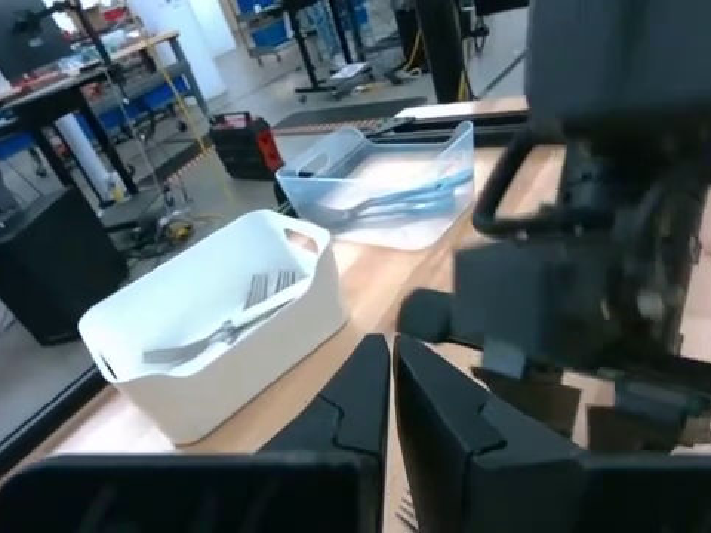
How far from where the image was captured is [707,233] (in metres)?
0.381

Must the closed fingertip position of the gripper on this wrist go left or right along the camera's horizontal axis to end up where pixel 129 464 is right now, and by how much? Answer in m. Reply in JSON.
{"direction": "left", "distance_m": 0.024}

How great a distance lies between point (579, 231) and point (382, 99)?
3907mm

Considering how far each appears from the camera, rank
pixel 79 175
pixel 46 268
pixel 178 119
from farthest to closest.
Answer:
pixel 178 119, pixel 79 175, pixel 46 268

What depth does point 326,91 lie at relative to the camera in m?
4.474

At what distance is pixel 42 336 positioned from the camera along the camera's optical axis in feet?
7.292

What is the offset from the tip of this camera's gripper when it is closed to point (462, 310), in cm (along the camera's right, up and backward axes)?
(3.0, 0.4, -6.3)

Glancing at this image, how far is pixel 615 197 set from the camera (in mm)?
186

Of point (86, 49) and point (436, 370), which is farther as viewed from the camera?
point (86, 49)

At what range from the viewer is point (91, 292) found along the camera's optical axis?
2.339 meters

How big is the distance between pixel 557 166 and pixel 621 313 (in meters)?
0.425

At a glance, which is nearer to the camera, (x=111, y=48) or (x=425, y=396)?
(x=425, y=396)

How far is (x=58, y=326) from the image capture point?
7.183ft

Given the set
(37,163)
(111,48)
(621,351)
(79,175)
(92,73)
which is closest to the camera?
(621,351)

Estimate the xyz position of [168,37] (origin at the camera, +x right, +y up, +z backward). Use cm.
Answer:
(-171.2, 209.0, -433.4)

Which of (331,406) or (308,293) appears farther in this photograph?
(308,293)

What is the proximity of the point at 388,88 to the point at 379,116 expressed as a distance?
0.691 meters

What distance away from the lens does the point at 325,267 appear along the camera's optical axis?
379 mm

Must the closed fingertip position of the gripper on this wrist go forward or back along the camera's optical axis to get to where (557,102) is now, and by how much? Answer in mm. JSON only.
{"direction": "forward", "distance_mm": 38}

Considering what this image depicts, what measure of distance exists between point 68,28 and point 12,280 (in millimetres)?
1921

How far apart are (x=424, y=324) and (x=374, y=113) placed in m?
3.607

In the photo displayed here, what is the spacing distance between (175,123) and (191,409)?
195.75 inches

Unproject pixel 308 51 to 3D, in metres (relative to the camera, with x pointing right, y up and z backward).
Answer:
(-0.467, 2.148, -4.776)

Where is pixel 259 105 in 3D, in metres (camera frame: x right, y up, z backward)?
(-0.995, 1.671, -4.975)

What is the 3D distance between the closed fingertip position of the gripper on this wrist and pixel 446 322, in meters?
0.125

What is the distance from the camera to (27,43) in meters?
2.601

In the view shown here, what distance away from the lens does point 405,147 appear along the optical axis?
0.692 m
